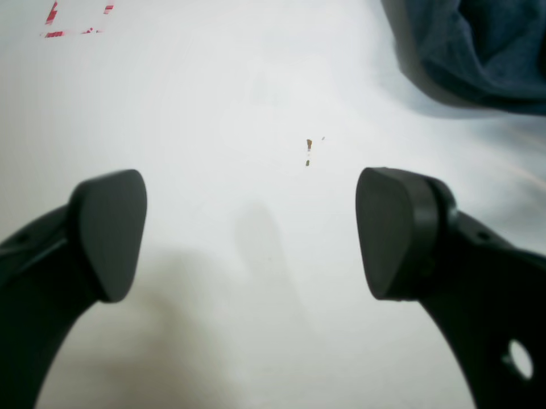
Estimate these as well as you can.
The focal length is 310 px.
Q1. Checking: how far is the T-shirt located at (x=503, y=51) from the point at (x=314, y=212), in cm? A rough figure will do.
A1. About 17 centimetres

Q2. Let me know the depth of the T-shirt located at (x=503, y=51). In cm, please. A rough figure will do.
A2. About 22 centimetres

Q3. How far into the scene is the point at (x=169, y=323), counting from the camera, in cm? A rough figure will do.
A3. About 20 centimetres

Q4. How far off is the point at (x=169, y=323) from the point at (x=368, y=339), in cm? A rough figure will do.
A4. About 12 centimetres

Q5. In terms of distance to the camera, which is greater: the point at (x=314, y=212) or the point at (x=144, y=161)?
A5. The point at (x=144, y=161)

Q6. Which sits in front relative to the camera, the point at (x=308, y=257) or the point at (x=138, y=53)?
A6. The point at (x=308, y=257)

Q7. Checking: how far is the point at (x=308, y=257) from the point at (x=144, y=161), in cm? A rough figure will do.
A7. About 16 centimetres

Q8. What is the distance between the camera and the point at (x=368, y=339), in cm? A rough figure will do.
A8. About 17 centimetres

